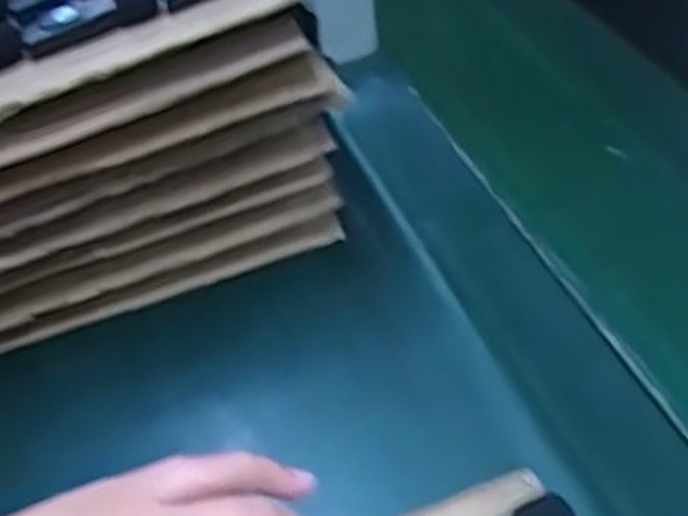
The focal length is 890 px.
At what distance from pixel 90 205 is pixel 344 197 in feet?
0.436

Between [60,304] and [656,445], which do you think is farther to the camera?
[60,304]

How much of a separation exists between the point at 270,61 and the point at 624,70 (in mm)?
561

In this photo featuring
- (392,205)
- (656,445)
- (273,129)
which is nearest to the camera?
(656,445)

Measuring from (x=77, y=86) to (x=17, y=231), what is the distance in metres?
0.080

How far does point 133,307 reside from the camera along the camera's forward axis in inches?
18.58

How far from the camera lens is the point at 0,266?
42.3 cm

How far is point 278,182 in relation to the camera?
0.454m

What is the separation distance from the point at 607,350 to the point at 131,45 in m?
0.264

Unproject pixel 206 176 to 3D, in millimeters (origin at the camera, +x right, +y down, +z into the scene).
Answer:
(-69, -41, 434)

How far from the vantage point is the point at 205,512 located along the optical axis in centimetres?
26.9

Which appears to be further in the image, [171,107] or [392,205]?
[392,205]

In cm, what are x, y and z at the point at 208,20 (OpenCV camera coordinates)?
(-6.3, -10.9, 40.0)

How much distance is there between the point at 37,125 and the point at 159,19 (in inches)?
2.95

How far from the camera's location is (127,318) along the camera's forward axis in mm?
472

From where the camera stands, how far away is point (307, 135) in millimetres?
440

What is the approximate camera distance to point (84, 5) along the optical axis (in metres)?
0.397

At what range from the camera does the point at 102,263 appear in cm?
44.9

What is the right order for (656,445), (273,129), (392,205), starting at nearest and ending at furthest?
(656,445) < (273,129) < (392,205)

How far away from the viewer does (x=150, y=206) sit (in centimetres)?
43.4

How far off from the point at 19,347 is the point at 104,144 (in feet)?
0.439

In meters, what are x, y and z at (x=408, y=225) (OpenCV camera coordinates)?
(0.033, -0.018, 0.476)
